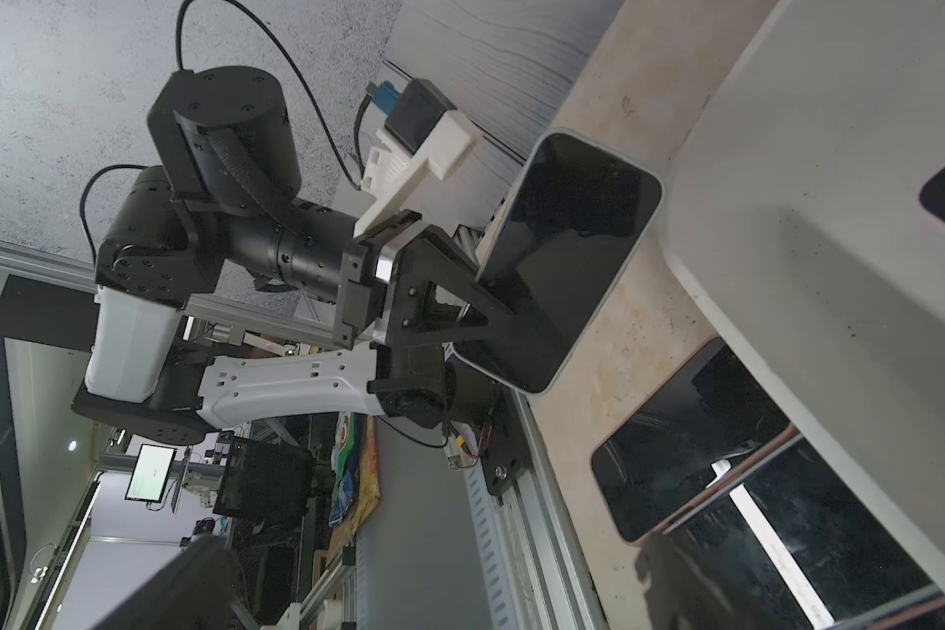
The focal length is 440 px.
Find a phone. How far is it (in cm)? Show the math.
Position in the image: (584, 205)
Edges: (493, 377), (610, 150)
Size in the image = sqrt((610 - 493)^2 + (377 - 150)^2) = 255 px
True size ≈ 14.4 cm
Distance = focal length * true size / size in the image = 440 * 14.4 / 255 = 24.8 cm
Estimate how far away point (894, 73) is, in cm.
24.2
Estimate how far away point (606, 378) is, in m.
0.371
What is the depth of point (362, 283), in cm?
24.8
